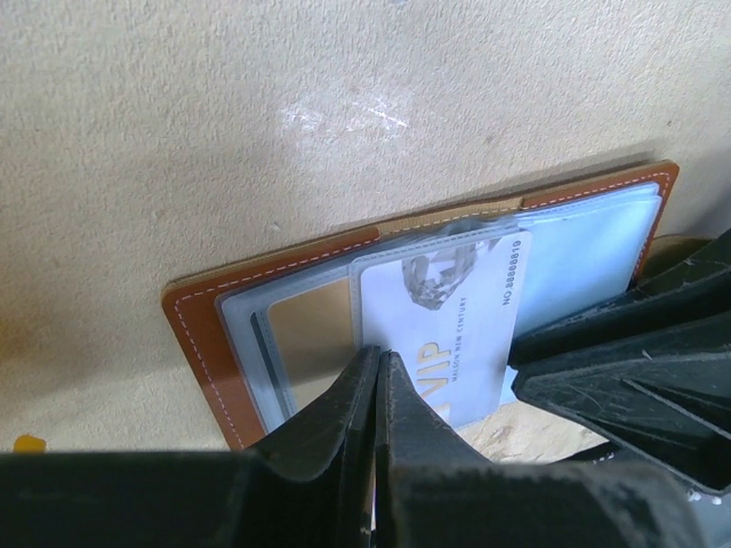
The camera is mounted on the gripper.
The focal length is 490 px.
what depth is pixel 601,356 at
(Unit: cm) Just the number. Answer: 15.6
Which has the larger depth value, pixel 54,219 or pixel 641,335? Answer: pixel 641,335
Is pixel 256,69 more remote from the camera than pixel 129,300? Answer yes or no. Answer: No.
